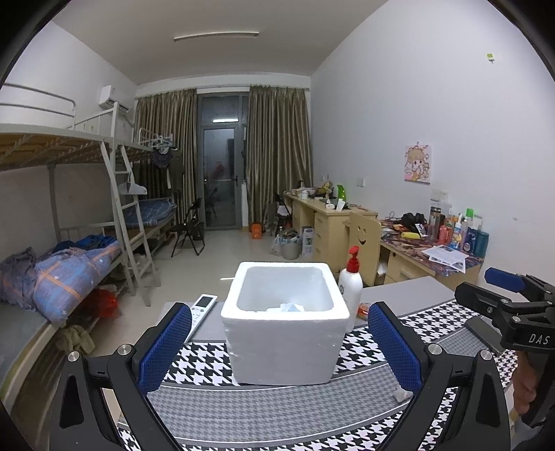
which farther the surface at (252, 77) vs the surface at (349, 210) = surface at (252, 77)
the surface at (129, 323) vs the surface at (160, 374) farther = surface at (129, 323)
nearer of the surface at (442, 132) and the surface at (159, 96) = surface at (442, 132)
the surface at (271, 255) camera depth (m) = 2.9
